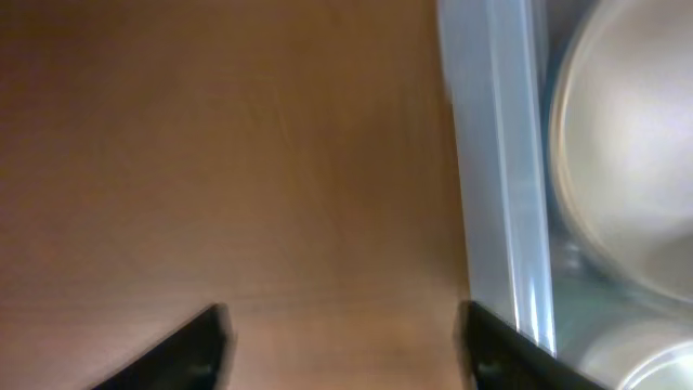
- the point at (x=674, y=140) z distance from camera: 24.5 cm
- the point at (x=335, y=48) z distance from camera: 26.1 cm
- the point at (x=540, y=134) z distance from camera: 25.9 cm
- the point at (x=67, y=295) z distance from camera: 27.0 cm
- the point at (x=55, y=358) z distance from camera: 27.2 cm
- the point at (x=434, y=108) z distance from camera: 26.2 cm
